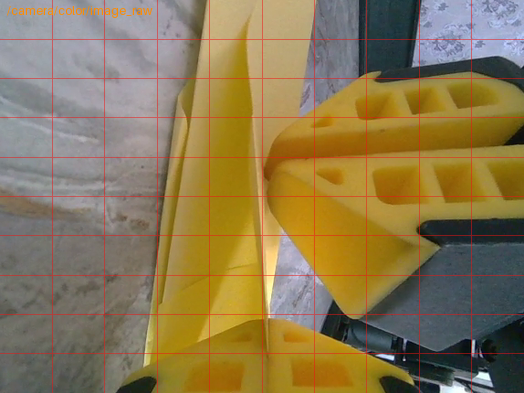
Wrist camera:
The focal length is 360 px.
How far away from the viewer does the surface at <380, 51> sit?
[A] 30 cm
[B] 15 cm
A
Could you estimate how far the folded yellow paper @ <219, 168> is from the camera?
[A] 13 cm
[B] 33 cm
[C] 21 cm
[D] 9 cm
D
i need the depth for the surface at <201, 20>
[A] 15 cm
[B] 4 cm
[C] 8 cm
C
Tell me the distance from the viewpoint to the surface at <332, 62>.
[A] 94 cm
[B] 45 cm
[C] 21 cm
C
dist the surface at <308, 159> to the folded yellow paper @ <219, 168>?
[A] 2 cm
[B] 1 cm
A
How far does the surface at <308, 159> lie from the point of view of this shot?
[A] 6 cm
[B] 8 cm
B
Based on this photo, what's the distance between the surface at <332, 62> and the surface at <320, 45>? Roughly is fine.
3 cm.
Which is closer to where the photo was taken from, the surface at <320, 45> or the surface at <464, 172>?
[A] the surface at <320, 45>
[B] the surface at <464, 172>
B
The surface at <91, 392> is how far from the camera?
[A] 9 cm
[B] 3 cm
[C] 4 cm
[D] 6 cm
D
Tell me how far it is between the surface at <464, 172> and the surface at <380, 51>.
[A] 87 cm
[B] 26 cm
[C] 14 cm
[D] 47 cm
B
